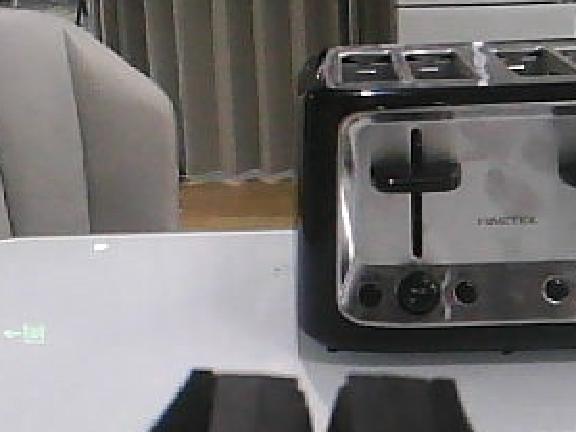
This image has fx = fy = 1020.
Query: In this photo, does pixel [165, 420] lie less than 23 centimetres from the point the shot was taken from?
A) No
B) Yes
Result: B
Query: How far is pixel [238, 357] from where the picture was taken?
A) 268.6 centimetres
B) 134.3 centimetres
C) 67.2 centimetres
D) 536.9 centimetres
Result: C
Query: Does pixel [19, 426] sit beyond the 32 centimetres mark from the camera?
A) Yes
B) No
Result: A
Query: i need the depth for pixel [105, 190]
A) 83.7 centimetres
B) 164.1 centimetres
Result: B
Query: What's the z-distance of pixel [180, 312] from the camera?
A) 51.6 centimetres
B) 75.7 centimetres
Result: B
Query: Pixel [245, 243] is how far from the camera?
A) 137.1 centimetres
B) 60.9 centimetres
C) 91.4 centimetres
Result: C
